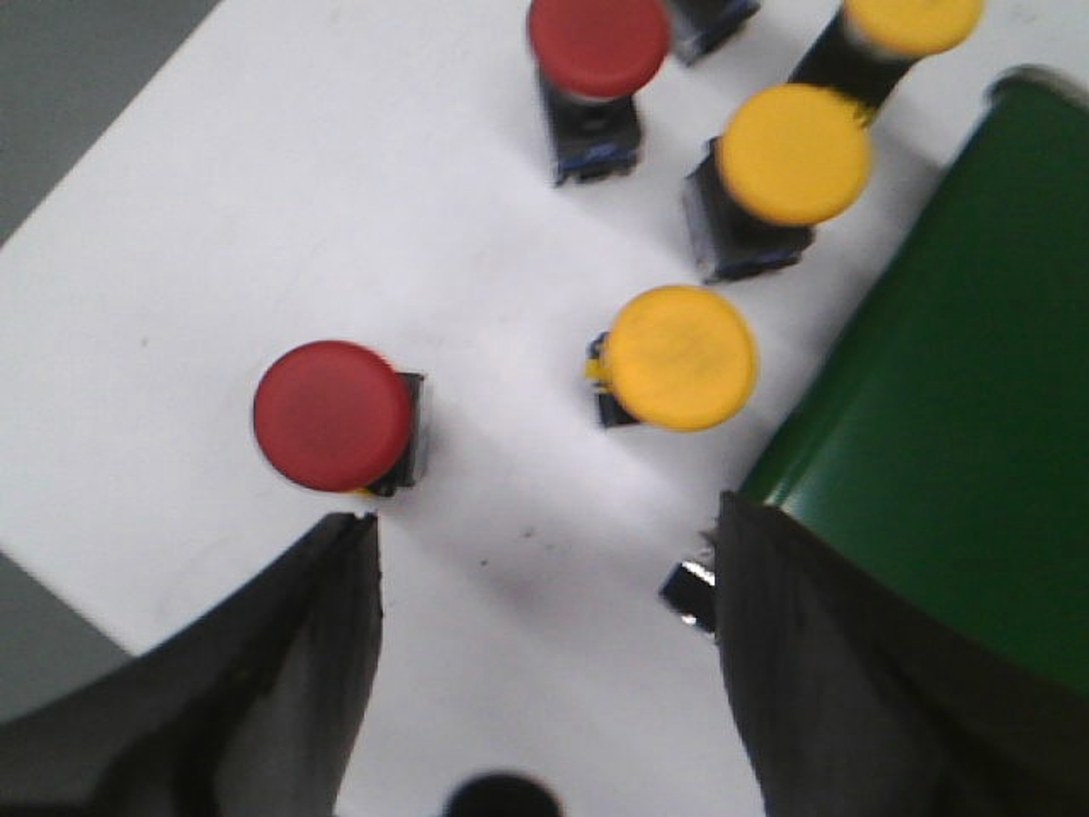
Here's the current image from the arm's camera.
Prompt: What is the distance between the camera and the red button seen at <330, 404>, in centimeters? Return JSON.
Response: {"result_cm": 20.5}

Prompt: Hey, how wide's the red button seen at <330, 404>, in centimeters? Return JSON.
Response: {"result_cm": 3.8}

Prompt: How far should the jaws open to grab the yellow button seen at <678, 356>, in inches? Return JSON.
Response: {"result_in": 1.5}

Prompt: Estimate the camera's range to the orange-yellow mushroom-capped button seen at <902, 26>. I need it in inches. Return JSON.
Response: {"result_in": 9.0}

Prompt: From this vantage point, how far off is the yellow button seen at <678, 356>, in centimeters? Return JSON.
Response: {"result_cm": 21.1}

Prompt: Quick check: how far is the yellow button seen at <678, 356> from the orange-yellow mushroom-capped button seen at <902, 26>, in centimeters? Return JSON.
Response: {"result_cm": 11.0}

